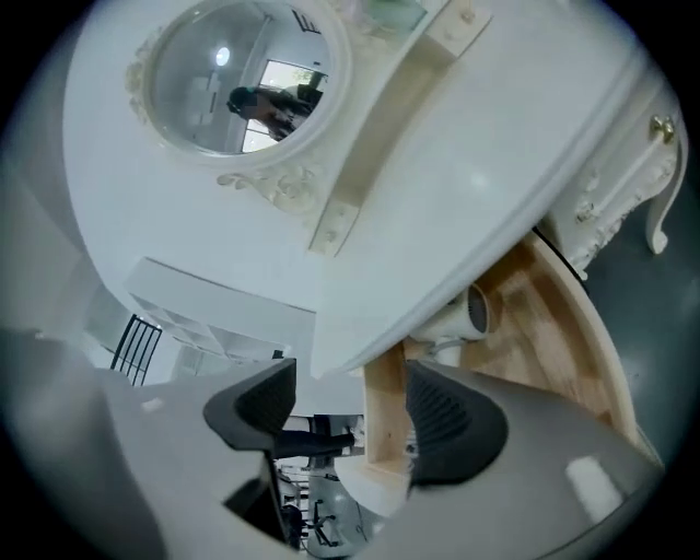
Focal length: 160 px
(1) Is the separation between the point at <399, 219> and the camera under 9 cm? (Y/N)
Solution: N
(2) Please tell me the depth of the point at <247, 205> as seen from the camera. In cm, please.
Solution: around 47.3 cm
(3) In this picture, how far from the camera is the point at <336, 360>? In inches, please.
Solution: around 10.1 in
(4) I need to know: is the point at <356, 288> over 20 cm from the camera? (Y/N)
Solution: Y
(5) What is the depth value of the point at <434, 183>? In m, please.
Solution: around 0.154 m
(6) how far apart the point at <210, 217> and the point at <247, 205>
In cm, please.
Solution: around 19.0 cm
